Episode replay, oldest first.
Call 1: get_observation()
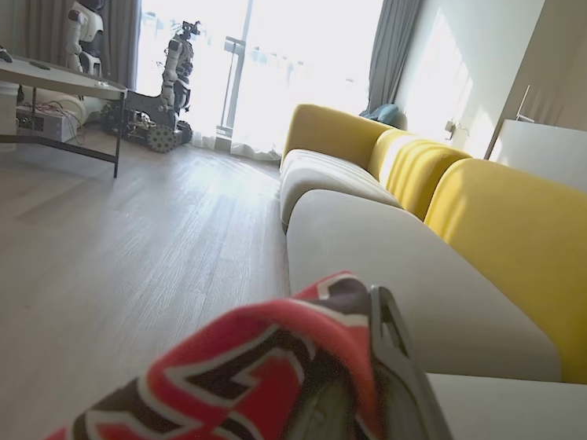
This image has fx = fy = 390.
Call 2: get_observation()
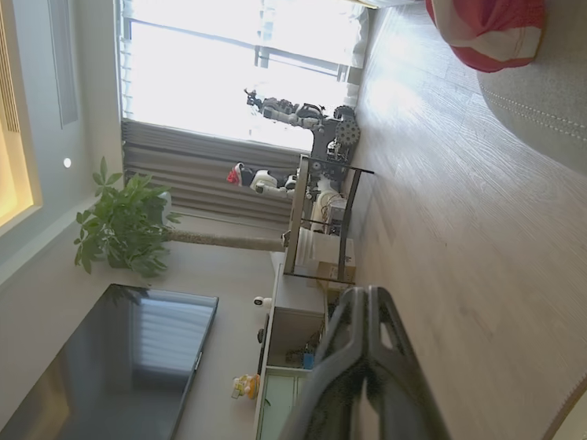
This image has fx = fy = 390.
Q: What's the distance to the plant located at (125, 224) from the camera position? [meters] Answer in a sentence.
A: Its depth is about 3.68 m.
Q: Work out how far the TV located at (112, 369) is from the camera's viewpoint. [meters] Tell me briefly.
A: 2.44 m from the camera.
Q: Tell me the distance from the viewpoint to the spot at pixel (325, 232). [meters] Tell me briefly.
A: Maybe 2.96 m.
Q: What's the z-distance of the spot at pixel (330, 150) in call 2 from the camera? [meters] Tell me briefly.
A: 3.61 m.
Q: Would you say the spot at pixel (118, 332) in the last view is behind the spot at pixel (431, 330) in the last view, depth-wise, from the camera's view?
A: yes
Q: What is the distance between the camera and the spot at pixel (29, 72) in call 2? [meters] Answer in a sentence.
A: Its depth is about 3.48 m.
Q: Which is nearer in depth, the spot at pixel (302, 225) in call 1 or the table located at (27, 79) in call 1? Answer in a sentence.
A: The spot at pixel (302, 225) in call 1 is closer.
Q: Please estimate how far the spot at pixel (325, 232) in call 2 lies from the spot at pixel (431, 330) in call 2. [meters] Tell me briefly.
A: 1.79 m or so.
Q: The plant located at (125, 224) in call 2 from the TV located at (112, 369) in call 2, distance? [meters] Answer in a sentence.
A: They're about 1.54 m apart.
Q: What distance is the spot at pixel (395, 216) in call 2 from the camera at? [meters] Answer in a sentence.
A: It's roughly 1.84 m from the lens.
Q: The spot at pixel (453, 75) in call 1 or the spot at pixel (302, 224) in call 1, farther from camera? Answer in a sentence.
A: The spot at pixel (453, 75) in call 1 is deeper.
